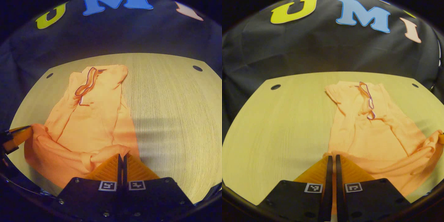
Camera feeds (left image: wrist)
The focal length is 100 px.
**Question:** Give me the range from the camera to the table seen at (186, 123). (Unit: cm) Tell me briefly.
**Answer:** In this image, the depth of the table seen at (186, 123) is roughly 18.2 centimeters.

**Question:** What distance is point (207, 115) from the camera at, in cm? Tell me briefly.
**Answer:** Point (207, 115) lies at roughly 17.2 centimeters from the camera.

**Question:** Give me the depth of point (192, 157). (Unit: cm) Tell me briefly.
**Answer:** Point (192, 157) sits 13.2 centimeters from the camera.

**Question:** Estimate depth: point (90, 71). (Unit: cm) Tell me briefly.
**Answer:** The range from the camera to point (90, 71) is 32.4 centimeters.

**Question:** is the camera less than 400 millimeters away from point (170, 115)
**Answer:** Yes

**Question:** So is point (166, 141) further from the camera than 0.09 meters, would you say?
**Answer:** Yes

